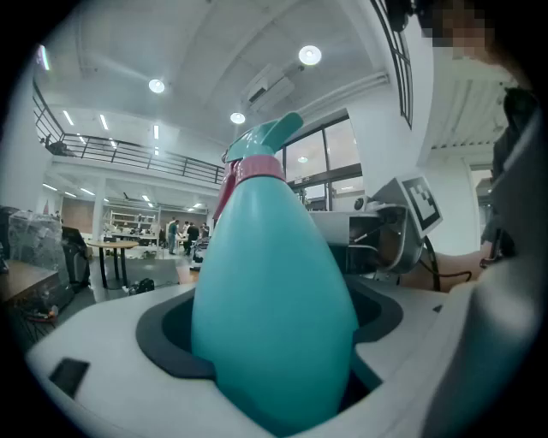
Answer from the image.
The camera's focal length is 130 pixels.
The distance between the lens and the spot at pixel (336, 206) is 287 centimeters.
